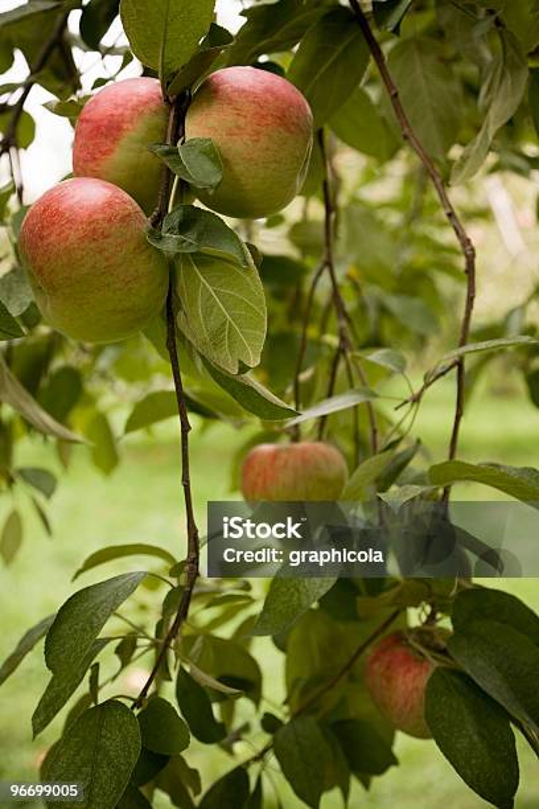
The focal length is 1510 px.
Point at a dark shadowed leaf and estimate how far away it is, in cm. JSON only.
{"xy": [85, 620], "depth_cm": 78.4}
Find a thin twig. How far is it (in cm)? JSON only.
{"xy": [186, 427], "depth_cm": 73.5}
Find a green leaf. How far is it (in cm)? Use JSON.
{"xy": [498, 101], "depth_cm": 86.5}
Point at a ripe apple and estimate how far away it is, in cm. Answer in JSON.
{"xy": [93, 261], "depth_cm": 71.0}
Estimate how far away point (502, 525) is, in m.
0.918
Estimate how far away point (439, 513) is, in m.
0.904
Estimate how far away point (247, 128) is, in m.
0.738
